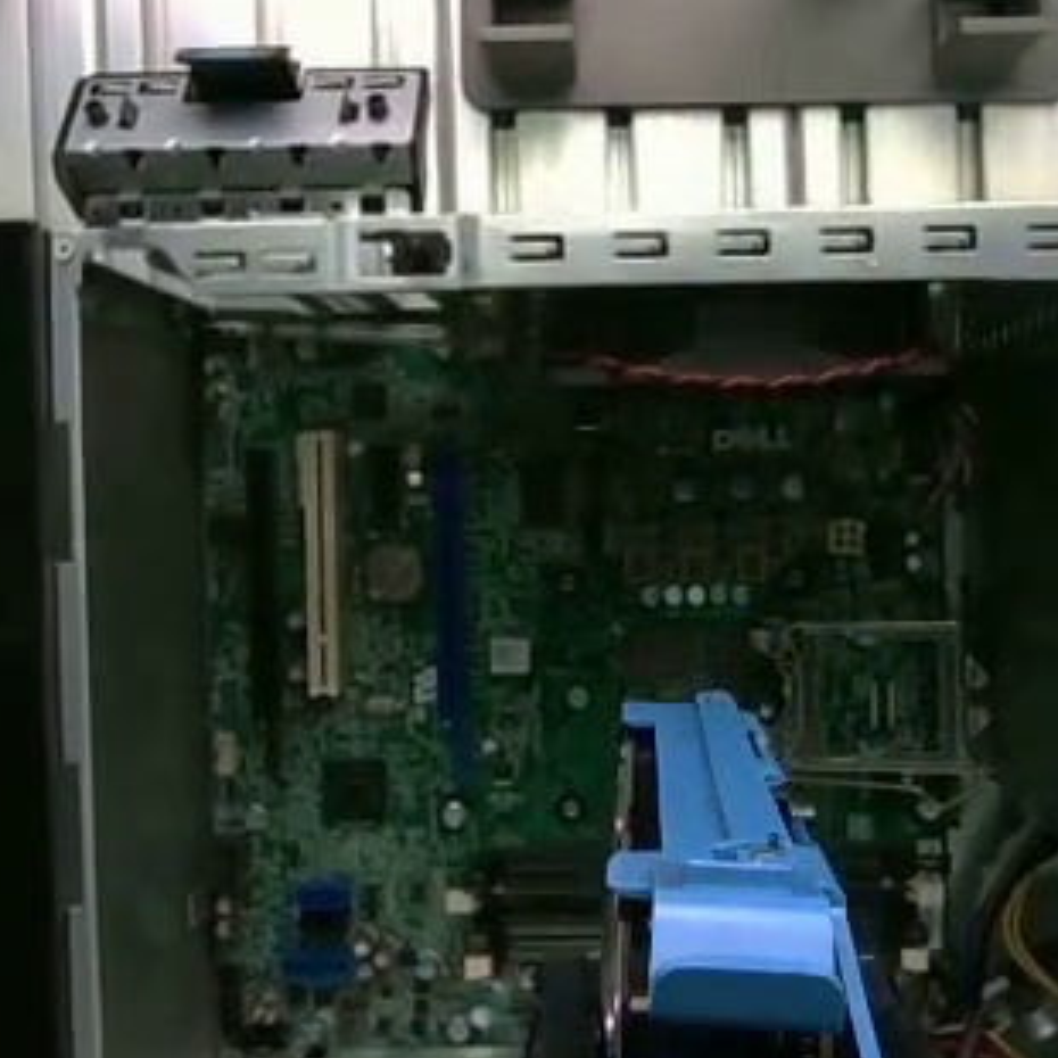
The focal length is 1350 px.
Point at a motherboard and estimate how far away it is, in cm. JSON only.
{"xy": [472, 551], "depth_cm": 44.5}
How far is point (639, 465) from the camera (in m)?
0.444
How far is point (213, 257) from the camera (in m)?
0.288
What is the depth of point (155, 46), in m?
0.457
